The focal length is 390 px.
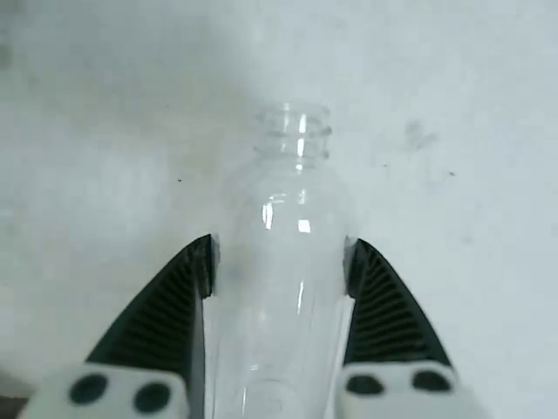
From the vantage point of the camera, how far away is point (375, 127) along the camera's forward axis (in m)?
0.17

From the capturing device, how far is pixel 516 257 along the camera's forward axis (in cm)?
19.6

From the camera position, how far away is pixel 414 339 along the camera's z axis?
9.0 cm

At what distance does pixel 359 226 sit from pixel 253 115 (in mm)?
71

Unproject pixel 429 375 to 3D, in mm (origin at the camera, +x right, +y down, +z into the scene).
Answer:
(27, 32, 76)

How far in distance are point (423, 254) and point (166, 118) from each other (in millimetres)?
135

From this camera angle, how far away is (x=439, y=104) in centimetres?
16.9

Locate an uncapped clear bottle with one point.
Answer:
(294, 166)

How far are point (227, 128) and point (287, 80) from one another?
3.2cm

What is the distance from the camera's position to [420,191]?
0.18 m

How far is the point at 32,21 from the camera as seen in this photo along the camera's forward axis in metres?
0.15

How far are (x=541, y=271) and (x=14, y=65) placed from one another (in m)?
0.26

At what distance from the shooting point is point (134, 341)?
0.09 meters

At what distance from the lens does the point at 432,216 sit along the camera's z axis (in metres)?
0.19

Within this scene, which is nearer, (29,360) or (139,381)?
(139,381)

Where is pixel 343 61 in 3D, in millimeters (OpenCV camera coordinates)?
(23, -61, 162)
